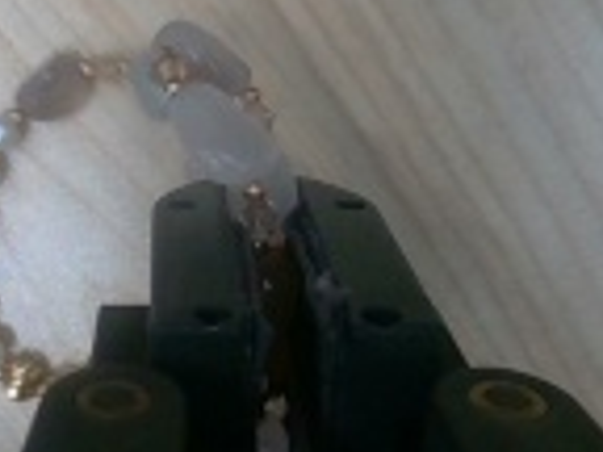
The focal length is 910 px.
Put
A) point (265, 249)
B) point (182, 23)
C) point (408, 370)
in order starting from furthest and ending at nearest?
point (182, 23)
point (265, 249)
point (408, 370)

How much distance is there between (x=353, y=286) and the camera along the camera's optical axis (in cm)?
8.7

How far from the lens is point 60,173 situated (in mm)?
134

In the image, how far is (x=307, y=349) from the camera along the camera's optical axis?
90mm

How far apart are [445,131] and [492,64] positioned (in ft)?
0.039

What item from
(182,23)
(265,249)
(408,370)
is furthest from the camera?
(182,23)

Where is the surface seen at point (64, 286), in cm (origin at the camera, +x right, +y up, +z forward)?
(-3.7, -0.9, 13.7)

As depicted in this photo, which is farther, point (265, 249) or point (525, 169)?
point (525, 169)

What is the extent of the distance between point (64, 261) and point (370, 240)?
5.9cm

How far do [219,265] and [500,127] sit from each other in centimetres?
6.6

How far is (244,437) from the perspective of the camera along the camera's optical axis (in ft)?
0.269

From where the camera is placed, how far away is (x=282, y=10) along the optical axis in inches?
5.30

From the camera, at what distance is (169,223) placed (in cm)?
10.1

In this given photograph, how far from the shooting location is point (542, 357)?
0.149 meters

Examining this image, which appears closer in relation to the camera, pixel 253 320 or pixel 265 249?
pixel 253 320

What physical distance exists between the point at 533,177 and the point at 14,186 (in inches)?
3.09

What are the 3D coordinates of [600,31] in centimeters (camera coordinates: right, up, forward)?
(4.3, 2.9, 14.1)

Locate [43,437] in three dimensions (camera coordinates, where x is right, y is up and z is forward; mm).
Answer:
(-20, -17, 69)

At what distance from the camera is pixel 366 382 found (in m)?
0.082

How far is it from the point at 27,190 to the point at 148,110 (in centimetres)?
2.2

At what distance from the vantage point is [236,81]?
13.1 cm

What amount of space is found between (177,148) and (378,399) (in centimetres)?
6.2

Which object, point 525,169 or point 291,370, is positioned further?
point 525,169
